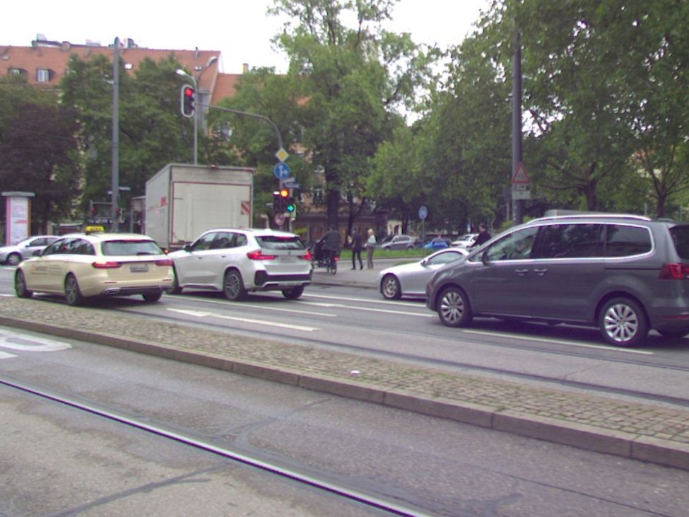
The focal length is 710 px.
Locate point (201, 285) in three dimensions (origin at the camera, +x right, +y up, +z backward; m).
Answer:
(-3.27, -0.59, -16.95)

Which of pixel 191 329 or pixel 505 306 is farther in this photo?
pixel 191 329

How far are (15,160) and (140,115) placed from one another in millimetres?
9179

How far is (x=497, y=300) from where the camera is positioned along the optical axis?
33.9 ft

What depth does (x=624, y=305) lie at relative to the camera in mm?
8983

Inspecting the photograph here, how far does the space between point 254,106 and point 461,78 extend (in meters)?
31.9

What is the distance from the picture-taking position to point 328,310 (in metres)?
14.1

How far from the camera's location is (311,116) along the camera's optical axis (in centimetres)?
5841

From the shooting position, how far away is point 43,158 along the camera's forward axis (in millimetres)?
53985

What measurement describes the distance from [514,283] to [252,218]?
13.9 m

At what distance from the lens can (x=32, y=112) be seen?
5679 centimetres

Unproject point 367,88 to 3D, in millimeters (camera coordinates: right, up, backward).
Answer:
(1923, 13366, -56612)

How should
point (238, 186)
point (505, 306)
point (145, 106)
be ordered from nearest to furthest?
point (505, 306) < point (238, 186) < point (145, 106)

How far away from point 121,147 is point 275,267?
42.7m

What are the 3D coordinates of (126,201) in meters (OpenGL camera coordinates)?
(-16.47, 4.30, -56.21)

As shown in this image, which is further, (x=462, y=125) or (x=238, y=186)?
(x=462, y=125)

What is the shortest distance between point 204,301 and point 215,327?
4908mm

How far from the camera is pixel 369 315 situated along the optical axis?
1334 centimetres

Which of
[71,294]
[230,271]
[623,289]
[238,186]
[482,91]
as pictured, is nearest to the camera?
[623,289]

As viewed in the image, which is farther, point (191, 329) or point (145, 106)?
point (145, 106)

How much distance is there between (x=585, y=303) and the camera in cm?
931

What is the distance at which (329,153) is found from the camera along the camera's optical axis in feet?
188

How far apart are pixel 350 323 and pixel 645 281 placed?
496 cm
